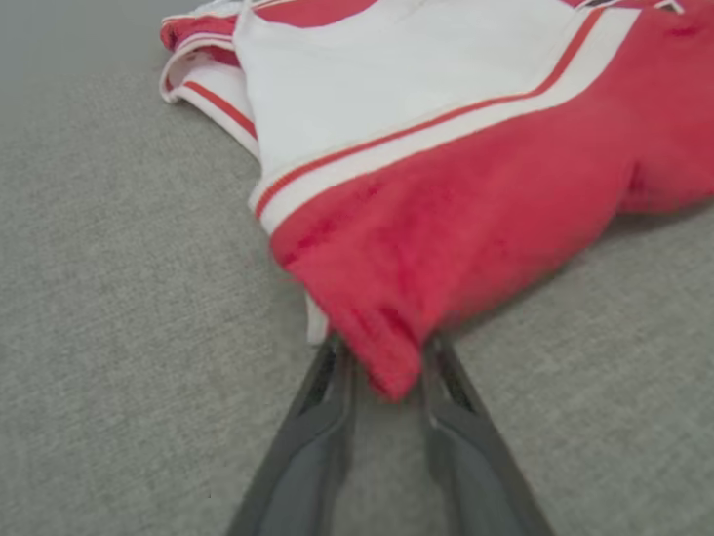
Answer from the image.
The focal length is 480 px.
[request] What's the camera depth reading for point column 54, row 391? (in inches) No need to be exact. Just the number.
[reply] 4
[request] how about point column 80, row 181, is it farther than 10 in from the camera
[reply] no
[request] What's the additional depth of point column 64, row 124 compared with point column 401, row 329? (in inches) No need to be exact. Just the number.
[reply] 4
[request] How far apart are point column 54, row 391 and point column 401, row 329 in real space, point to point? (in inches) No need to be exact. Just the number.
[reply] 3
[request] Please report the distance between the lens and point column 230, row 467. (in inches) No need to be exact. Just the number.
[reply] 4
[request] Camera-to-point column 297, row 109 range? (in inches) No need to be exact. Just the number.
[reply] 6
